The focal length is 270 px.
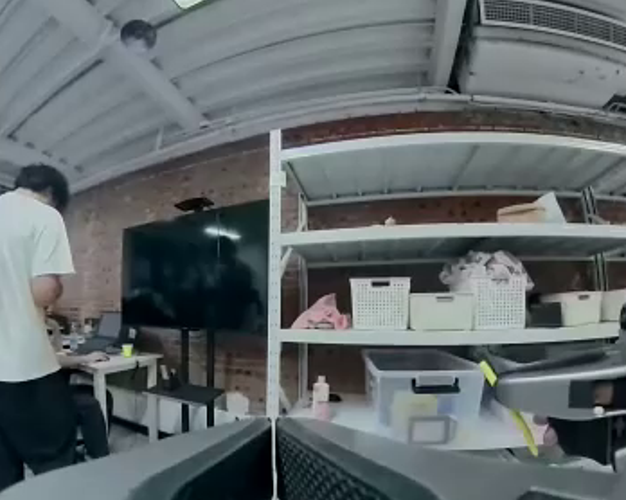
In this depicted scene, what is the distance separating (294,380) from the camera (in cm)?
166.5

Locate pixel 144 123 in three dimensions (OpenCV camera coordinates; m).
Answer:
(-1.627, -1.327, 2.332)

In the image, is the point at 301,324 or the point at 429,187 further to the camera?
the point at 429,187

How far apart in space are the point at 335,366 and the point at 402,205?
3.707 ft

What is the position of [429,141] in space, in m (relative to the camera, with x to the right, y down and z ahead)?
(0.521, -0.493, 1.175)

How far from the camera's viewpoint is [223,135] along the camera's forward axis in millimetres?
2129

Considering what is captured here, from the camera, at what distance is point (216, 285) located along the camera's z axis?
1.445 metres

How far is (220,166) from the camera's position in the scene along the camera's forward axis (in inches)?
86.02

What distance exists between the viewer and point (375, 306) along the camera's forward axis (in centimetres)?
110.6

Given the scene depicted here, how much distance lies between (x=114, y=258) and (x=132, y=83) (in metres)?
1.614

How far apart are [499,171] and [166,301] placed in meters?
2.111

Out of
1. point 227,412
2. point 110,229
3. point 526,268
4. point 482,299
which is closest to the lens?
point 482,299

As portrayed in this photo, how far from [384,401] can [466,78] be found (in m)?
2.082

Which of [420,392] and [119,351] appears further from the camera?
[119,351]

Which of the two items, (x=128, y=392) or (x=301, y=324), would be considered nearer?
(x=301, y=324)

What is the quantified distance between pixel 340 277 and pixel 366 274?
0.163 meters

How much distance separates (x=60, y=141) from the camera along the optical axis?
7.360 feet

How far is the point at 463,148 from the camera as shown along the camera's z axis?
1216 millimetres

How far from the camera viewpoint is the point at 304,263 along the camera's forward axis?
1.767 m

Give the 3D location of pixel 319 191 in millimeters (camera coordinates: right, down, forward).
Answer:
(43, -379, 1764)

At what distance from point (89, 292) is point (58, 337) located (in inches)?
36.49

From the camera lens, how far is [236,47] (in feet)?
5.608

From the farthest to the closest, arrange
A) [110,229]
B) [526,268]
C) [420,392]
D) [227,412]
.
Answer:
1. [110,229]
2. [227,412]
3. [526,268]
4. [420,392]
